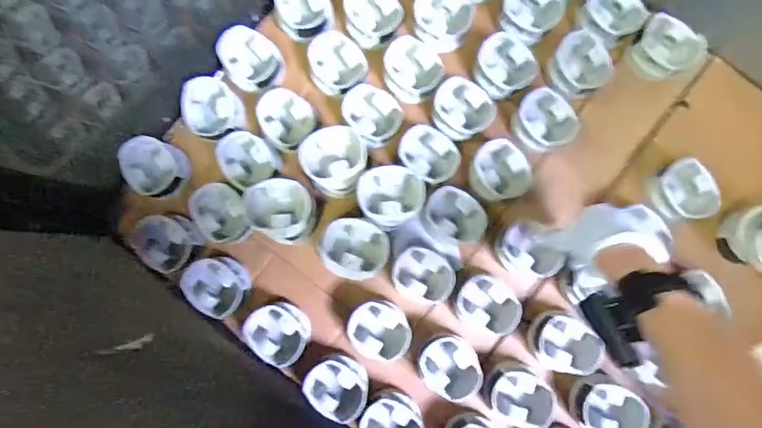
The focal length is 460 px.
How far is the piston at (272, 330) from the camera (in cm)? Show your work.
Endpoints: (249, 314), (301, 354)
Actual size: about 8.7 cm
Size in the image = sqrt((301 - 249)^2 + (354 - 314)^2) = 66 px
Distance = focal length * actual size / size in the image = 460 * 8.7 / 66 = 60.6 cm
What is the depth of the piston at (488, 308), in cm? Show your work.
Endpoints: (457, 291), (521, 315)
Actual size: about 9.0 cm
Size in the image = sqrt((521 - 457)^2 + (315 - 291)^2) = 68 px
Distance = focal length * actual size / size in the image = 460 * 9.0 / 68 = 60.9 cm
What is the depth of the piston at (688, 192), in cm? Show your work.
Endpoints: (646, 192), (721, 193)
Actual size: about 10.0 cm
Size in the image = sqrt((721 - 646)^2 + (193 - 192)^2) = 75 px
Distance = focal length * actual size / size in the image = 460 * 10.0 / 75 = 61.3 cm
